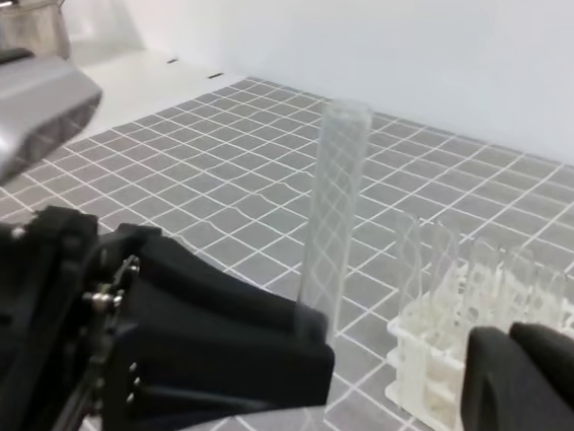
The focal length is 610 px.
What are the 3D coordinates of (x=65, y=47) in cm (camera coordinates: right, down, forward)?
(-45.2, -34.3, 127.5)

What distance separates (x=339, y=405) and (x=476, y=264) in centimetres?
20.0

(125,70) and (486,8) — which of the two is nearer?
(486,8)

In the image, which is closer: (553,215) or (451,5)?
(553,215)

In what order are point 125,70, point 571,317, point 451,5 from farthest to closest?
point 125,70, point 451,5, point 571,317

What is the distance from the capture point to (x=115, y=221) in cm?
66.5

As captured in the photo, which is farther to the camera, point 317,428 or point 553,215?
point 553,215

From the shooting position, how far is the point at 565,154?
73.0 centimetres

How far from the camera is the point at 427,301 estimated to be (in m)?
0.422

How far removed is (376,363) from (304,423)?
0.078 metres

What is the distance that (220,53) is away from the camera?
110.3 centimetres

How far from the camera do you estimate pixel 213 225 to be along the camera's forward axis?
64.9 cm

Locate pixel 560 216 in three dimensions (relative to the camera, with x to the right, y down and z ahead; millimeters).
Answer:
(274, 1, 631)

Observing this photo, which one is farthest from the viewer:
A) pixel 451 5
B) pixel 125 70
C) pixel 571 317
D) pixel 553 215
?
pixel 125 70

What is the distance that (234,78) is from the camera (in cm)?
105.9

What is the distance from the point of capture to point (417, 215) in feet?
2.126

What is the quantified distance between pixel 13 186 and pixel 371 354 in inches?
20.08

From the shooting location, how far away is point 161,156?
807mm

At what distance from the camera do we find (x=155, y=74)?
3.650 ft

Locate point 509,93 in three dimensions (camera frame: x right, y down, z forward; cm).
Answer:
(26.3, -14.4, 74.9)

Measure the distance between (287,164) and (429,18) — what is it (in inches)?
9.92

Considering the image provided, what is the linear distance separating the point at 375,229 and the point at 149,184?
0.284m

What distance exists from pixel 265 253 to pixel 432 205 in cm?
19.4
